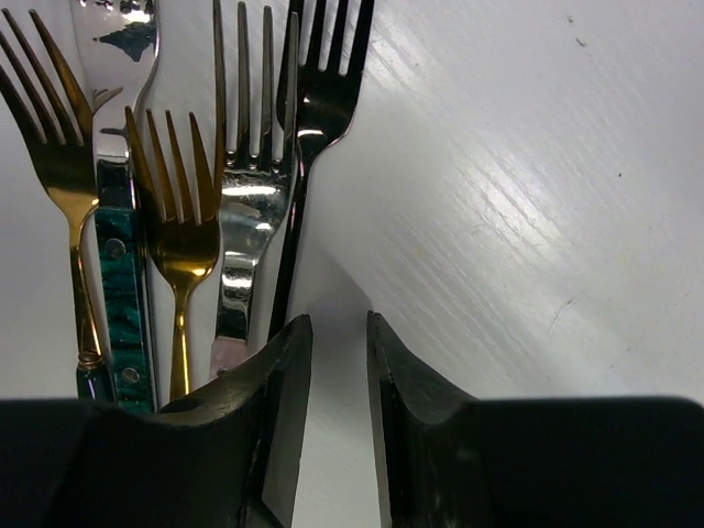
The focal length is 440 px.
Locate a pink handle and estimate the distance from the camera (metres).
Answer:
(249, 220), 0.134 metres

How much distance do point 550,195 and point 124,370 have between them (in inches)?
6.01

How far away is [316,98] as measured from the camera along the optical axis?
0.125m

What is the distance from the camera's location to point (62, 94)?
0.399 feet

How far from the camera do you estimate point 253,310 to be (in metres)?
0.147

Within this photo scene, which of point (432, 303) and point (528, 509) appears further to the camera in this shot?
point (432, 303)

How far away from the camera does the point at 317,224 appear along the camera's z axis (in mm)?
140

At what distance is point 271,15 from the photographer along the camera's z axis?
11.9cm

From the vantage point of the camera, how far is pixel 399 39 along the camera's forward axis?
123mm

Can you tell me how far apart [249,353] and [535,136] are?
0.383ft

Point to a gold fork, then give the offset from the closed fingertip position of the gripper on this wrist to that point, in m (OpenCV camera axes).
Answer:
(57, 132), offset (-0.081, -0.058, -0.024)

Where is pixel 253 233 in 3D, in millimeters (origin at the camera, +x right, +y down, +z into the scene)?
(-31, -10, 136)

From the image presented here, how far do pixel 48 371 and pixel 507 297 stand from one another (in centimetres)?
16.8

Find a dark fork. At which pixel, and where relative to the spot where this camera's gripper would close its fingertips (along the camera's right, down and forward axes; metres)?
(321, 99), offset (-0.004, -0.068, -0.024)

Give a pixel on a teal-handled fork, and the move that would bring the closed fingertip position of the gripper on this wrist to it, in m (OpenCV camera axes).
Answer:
[119,275], offset (-0.069, -0.017, -0.013)

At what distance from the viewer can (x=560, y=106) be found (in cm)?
12.9

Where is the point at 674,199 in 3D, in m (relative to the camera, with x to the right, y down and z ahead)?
(0.104, -0.022, 0.139)

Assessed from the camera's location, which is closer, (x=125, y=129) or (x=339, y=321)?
(x=125, y=129)

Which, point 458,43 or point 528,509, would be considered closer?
point 528,509

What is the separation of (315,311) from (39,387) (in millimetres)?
109

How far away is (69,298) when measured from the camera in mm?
148
